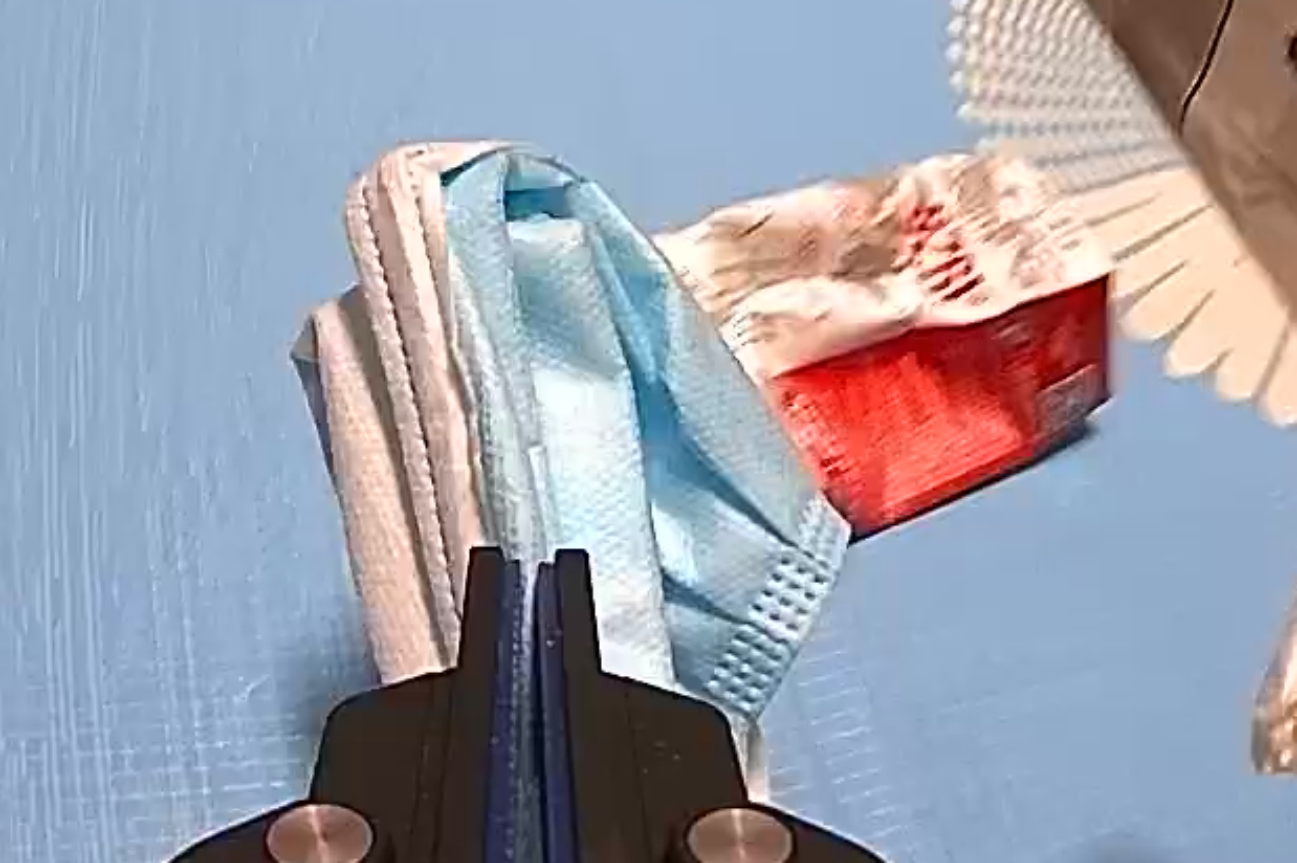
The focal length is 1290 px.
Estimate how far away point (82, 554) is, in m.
0.222
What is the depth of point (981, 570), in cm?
24.8
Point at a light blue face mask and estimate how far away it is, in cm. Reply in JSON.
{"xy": [629, 445], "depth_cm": 15.1}
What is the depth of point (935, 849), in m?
0.205
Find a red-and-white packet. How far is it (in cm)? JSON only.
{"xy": [920, 321], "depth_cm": 26.1}
